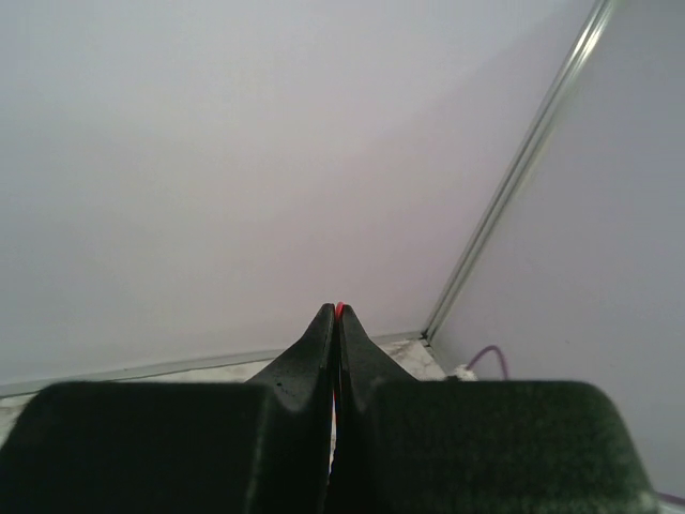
Q: For the log: distance between the surface at (221, 353) and the surface at (446, 109)? (Unit: meters)
A: The surface at (221, 353) and the surface at (446, 109) sit about 0.686 m from each other.
Q: Need the closer of the surface at (149, 74) and the surface at (446, 109) to the camera.
A: Of the surface at (149, 74) and the surface at (446, 109), the shallower in depth is the surface at (149, 74).
Q: Tell me which of the surface at (120, 74) and the surface at (221, 353) sits nearer to the lens.
A: Of the surface at (120, 74) and the surface at (221, 353), the lower depth value goes to the surface at (120, 74).
Q: Okay, the surface at (37, 233) versus the surface at (168, 406): which one's closer to the camera?
A: Of the two, the surface at (37, 233) and the surface at (168, 406), the one nearest the camera is the surface at (168, 406).
